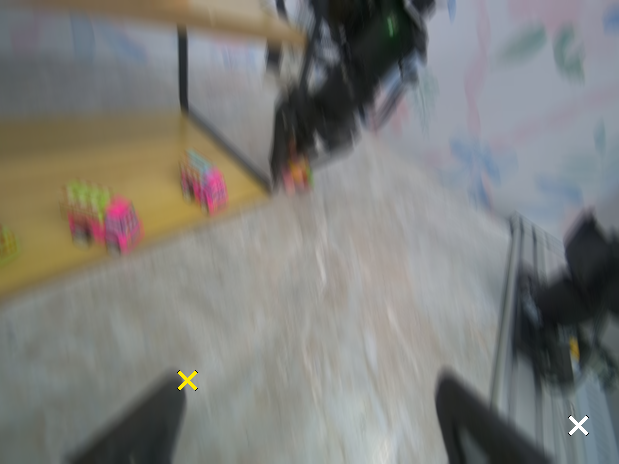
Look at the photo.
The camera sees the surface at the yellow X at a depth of 186 mm.
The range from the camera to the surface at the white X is 279 mm.
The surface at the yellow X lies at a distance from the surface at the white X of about 405 mm.
